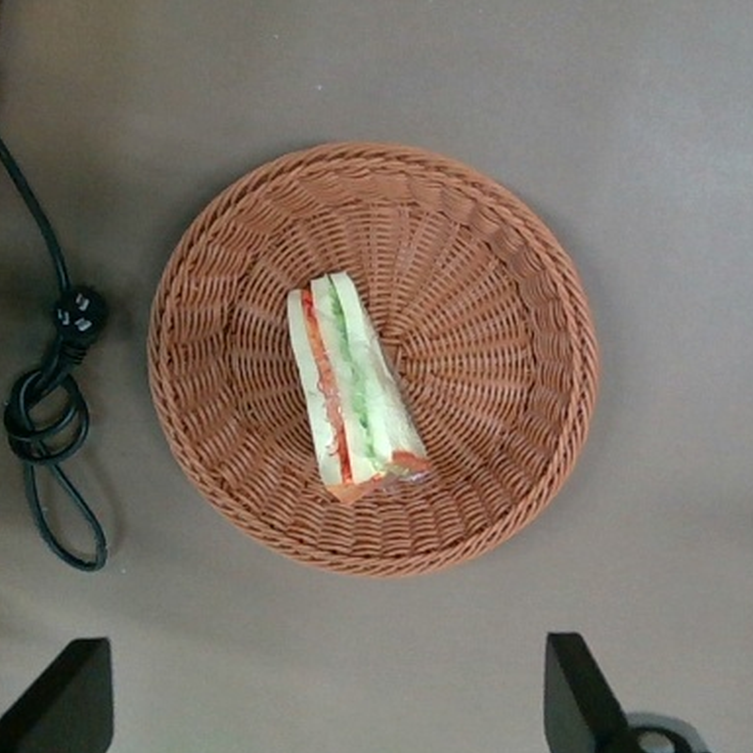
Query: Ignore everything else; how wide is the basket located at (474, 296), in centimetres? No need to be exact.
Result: About 29 cm across.
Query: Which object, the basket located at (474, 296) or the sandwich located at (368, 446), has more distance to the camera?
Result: the basket
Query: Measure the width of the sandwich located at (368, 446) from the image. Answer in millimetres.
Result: About 54 mm.
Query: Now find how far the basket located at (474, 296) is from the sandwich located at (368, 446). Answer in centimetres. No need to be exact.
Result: Roughly 14 cm in a straight line.
